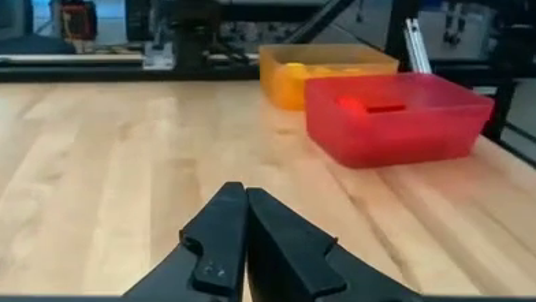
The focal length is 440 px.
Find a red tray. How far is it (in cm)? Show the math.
Location: (394, 119)
Endpoints: (306, 125), (490, 114)
Apparent size = √((490 - 306)² + (125 - 114)²) = 184 px
True size ≈ 20.0 cm
Distance = focal length · true size / apparent size = 440 · 20.0 / 184 = 47.8 cm
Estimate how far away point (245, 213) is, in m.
0.087
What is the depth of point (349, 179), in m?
0.460
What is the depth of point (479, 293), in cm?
31.2
